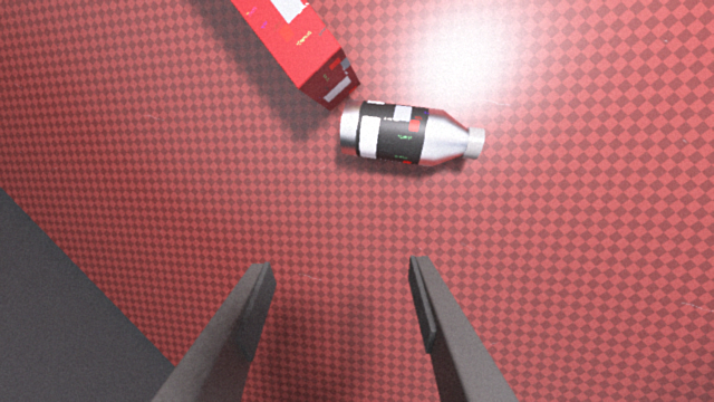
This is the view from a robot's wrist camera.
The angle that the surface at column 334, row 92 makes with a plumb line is 0 degrees.
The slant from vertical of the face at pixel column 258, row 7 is 90 degrees.
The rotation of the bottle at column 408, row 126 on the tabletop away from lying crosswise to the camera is 8 degrees.
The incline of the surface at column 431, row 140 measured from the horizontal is 9 degrees.
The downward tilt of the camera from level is 76 degrees.
